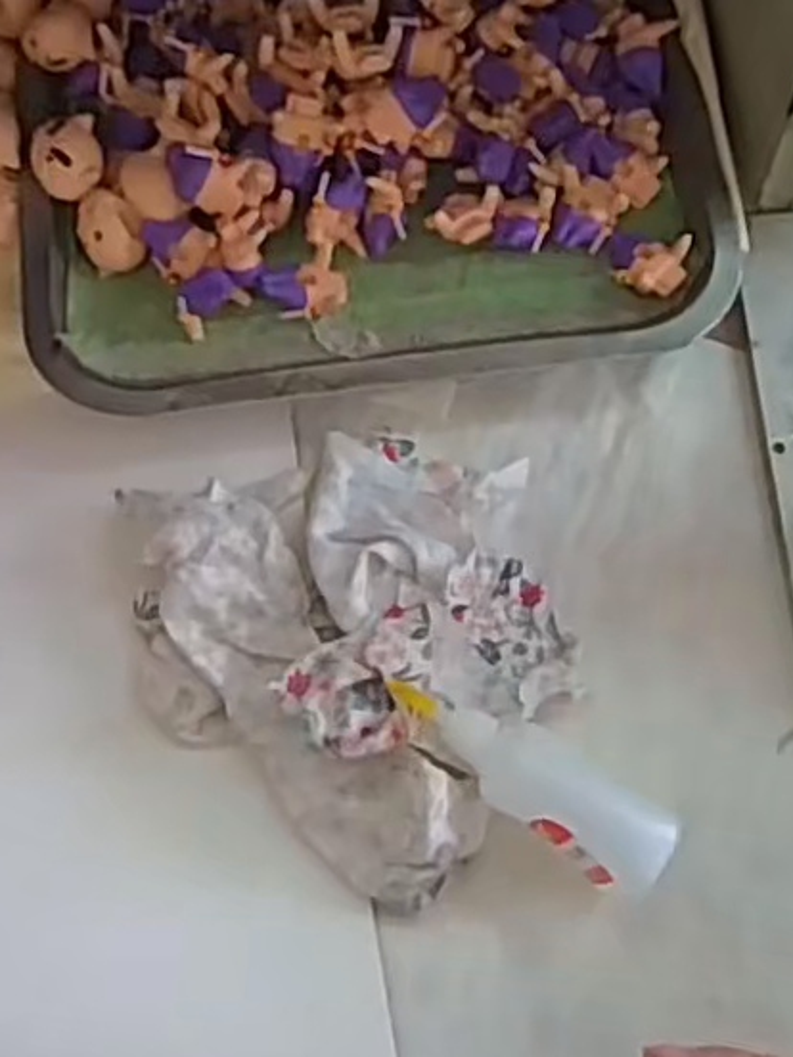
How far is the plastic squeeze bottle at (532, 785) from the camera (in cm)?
40.2
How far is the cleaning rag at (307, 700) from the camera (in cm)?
42.3
